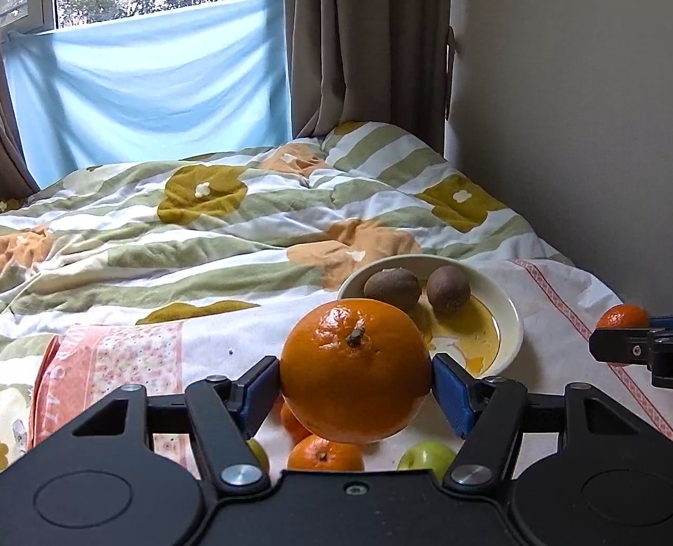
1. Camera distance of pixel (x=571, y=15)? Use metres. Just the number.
0.732
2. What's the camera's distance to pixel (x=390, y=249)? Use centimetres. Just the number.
82.6
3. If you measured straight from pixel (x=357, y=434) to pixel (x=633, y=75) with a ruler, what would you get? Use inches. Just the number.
39.3
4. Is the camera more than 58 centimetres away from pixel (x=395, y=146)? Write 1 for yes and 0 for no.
1
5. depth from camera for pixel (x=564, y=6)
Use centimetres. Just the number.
74.1
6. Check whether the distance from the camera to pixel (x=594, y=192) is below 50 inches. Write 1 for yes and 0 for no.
1
